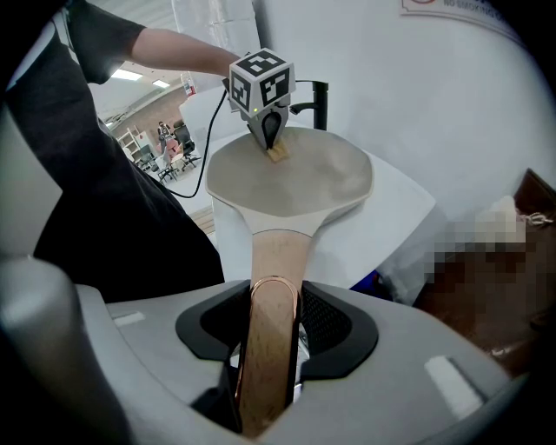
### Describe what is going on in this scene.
A gripper holds a pan by its wooden handle above a white table. A second device, topped with a cube covered in black and white markers, presses a small yellowish piece against the pan's surface. A person in dark clothes stands on the left, and part of a room with chairs shows behind them.

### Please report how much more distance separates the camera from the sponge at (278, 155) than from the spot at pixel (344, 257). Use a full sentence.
Along the viewing axis, the sponge at (278, 155) lies beyond the spot at pixel (344, 257) by 0.143 meters.

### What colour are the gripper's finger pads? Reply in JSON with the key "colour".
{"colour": "black"}

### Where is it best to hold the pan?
Firmly by its handle.

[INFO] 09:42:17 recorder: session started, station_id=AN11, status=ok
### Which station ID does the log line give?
AN11

